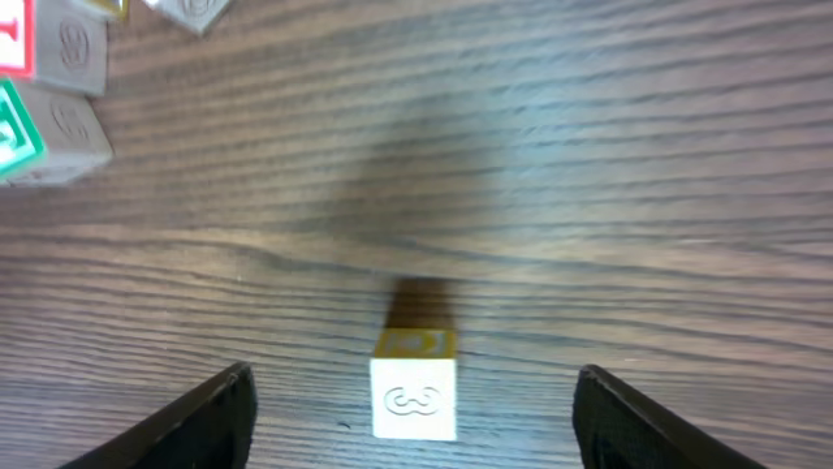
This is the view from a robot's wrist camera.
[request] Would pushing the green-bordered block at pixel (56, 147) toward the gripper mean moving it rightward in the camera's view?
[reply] yes
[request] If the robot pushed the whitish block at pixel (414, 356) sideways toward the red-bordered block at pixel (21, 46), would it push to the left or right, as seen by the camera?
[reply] left
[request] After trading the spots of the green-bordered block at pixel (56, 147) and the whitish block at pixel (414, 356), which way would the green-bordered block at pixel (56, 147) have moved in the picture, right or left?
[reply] right
